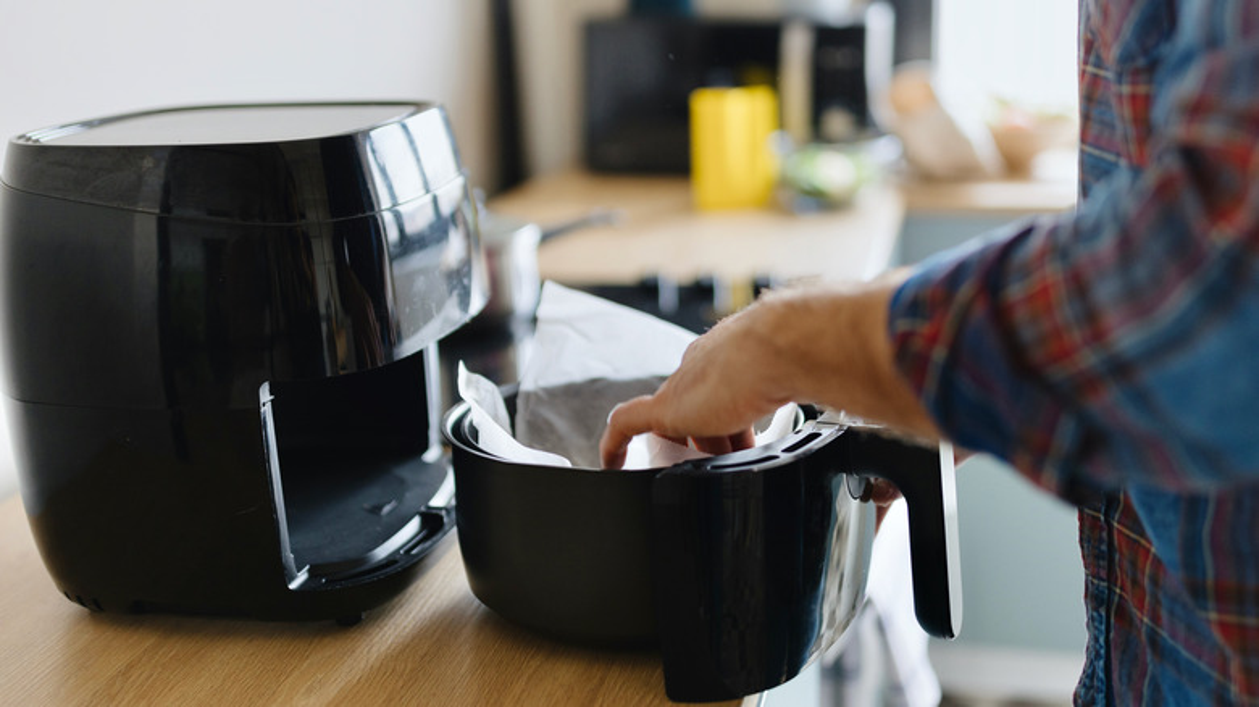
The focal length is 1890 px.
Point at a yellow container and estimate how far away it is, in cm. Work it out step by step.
Location: (733, 147)
Opposite edges: (730, 207), (738, 87)
Apparent size = sqrt((738 - 730)**2 + (207 - 87)**2) = 120 px
True size ~ 20.0 cm
Depth = focal length * true size / apparent size = 1890 * 20.0 / 120 = 315.0 cm
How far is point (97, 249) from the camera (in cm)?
165.9
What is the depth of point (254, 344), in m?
1.657
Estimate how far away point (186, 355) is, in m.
1.657
